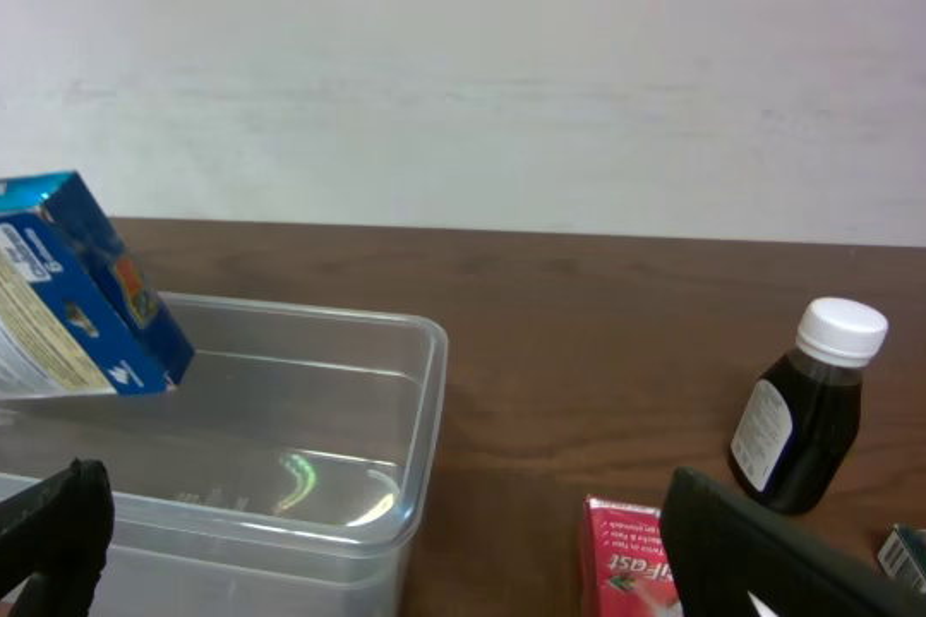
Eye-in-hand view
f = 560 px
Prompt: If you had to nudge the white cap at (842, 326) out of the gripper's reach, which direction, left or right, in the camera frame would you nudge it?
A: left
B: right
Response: B

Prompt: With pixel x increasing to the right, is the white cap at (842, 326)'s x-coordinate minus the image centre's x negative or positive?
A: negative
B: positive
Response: B

